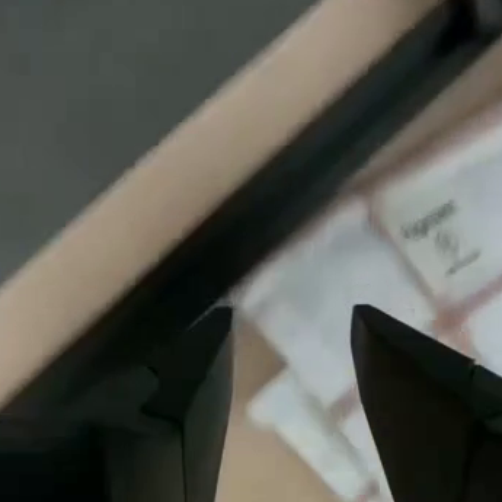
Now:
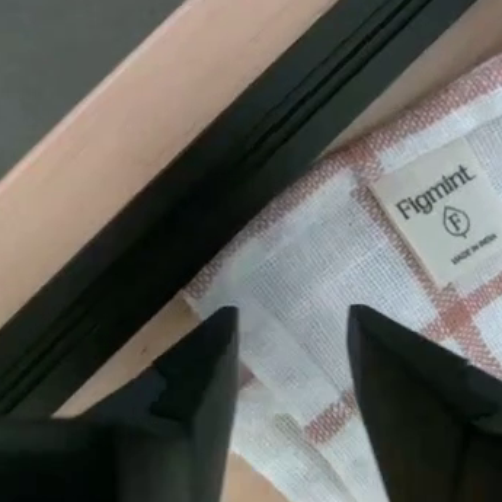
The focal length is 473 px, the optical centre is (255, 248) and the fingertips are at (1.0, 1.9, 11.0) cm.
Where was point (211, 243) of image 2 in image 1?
[249, 262]
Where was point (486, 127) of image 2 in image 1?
[465, 173]
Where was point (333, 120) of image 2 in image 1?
[345, 171]
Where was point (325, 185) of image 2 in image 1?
[340, 220]
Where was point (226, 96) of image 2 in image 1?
[266, 154]
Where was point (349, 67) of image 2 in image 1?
[354, 133]
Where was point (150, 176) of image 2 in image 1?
[205, 213]
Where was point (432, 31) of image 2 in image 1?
[418, 104]
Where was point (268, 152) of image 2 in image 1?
[299, 191]
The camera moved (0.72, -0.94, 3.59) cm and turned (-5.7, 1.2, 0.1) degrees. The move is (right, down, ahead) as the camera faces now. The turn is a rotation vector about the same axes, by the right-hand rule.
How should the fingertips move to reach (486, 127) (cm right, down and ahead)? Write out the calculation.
Same point in image 1: (465, 173)
Lens distortion: small
With the camera's turn undone = (465, 173) rotated by (5.7, -1.2, -0.1) degrees = (457, 124)
Parallax in x = 457 - 486 = -29 px
Pixels from centre = 457 - 255 = 202 px
Depth = (focal length × move right - pixels from centre × move ahead) / parallax = (473 × 0.72 - 202 × 3.59) / (-29) = (340.56 - 725.18) / (-29) = -384.62 / (-29) = 13.3 cm
Right of the camera = (x - centre x) × depth / focal length = (486 - 255) × 13.3 / 473 = 6.5 cm
Down from the camera = (y - centre y) × depth / focal length = (127 - 248) × 13.3 / 473 = -3.4 cm
From the fingertips = (right, down, depth) - fingertips = (6.5, -3.4, 13.3) - (1.0, 1.9, 11.0) = (5.5, -5.3, 2.3) cm
Would closing now pinch that exact spot? no
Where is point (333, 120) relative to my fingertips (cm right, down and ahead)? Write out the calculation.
Same point in image 1: (345, 171)
Lens distortion: small
With the camera's turn undone = (345, 171) rotated by (5.7, -1.2, -0.1) degrees = (336, 122)
Parallax in x = 336 - 333 = 3 px, too small to triangulate
Depth ≈ 11.0 cm
Right of the camera = (x - centre x) × depth / focal length = (333 - 255) × 11.0 / 473 = 1.8 cm
Down from the camera = (y - centre y) × depth / focal length = (120 - 248) × 11.0 / 473 = -3.0 cm
From the fingertips = (right, down, depth) - fingertips = (1.8, -3.0, 11.0) - (1.0, 1.9, 11.0) = (0.8, -4.9, 0.0) cm
Would closing now pinch that exact spot? no
